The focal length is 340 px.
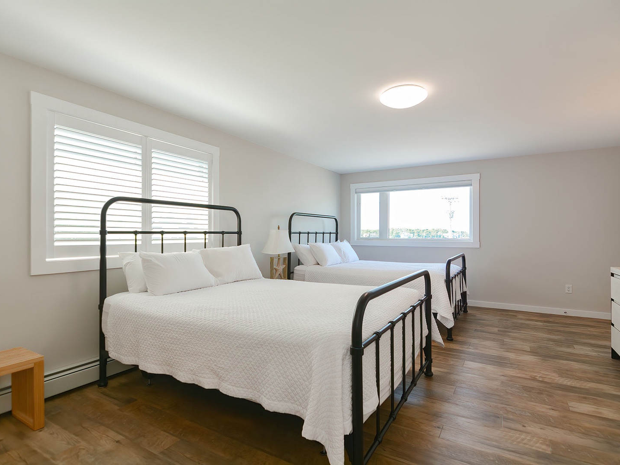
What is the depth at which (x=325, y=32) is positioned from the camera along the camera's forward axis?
6.38ft

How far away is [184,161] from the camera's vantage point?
11.1 ft

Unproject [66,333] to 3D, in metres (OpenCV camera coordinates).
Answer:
(-1.79, 0.74, 2.48)

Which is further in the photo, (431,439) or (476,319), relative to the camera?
(476,319)

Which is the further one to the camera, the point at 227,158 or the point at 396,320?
the point at 227,158

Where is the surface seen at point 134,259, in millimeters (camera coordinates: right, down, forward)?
(-1372, 211, 2655)

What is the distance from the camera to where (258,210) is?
14.1ft

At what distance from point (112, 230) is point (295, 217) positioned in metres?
2.68

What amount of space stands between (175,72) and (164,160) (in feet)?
3.21

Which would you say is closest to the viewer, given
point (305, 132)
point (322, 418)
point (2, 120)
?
point (322, 418)

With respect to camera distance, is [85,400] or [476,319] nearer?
[85,400]

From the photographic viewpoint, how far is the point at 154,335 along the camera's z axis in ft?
6.81

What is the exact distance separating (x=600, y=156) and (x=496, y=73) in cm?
332

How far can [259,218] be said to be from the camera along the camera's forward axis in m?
4.33

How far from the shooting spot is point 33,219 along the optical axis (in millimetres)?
2279

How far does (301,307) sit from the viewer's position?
2.11m

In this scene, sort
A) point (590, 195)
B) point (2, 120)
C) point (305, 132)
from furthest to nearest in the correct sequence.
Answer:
point (590, 195) → point (305, 132) → point (2, 120)

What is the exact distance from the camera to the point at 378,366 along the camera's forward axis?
164cm

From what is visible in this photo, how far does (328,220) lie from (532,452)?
4600 millimetres

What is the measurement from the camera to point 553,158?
15.9 feet

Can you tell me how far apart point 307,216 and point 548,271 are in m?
3.50

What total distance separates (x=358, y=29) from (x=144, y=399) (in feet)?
8.86

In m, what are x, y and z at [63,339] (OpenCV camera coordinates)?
(-1.79, 0.78, 2.46)
